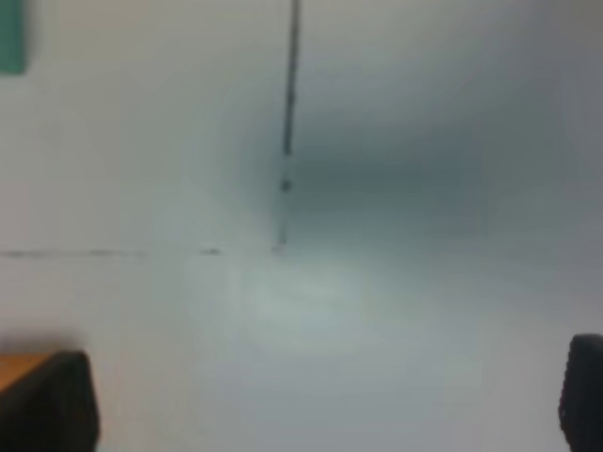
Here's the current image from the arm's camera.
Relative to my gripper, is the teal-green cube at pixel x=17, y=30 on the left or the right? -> Left
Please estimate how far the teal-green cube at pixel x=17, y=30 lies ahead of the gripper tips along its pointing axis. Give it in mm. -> 129 millimetres
